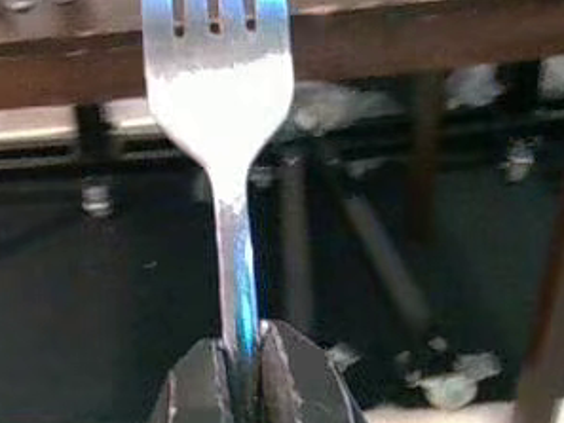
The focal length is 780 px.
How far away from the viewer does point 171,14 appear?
13.1 centimetres

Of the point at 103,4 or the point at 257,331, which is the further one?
the point at 103,4

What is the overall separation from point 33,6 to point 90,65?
10.3cm

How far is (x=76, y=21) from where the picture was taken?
0.67m

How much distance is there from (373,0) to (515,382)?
0.70m

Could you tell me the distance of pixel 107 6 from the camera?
2.303 ft

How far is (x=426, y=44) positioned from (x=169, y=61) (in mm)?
582

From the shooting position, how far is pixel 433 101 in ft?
4.46

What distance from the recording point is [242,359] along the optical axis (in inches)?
3.85

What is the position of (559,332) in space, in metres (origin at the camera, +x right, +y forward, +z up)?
(0.297, 0.878, -0.133)

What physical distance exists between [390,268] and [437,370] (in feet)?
0.61

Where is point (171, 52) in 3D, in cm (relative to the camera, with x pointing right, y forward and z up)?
(-1.9, 13.0, 2.7)

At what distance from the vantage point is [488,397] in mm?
1132

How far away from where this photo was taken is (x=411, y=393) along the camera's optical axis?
111.9 centimetres

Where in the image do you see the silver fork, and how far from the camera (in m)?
[215, 52], 0.129 m

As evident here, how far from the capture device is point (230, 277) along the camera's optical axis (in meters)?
0.11
